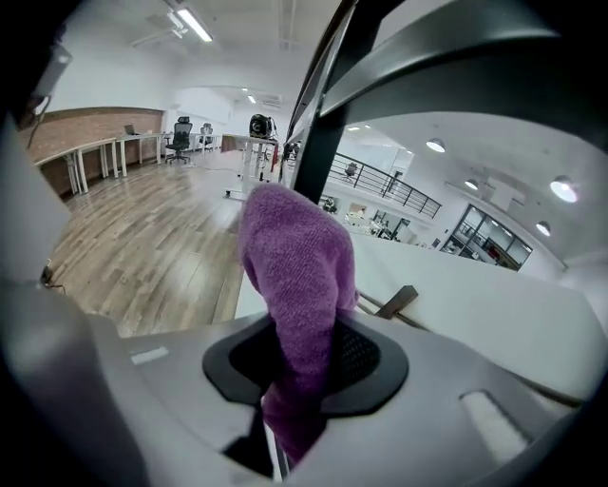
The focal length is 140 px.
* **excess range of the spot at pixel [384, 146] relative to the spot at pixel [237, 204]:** 4.07m
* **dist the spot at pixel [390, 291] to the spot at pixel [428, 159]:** 5.77m
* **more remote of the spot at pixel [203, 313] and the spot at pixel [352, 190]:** the spot at pixel [352, 190]
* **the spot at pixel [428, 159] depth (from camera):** 4.09m
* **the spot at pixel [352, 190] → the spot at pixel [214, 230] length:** 4.31m
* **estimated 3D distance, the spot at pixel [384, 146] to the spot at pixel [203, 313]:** 8.17m
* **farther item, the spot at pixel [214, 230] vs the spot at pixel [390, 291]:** the spot at pixel [390, 291]
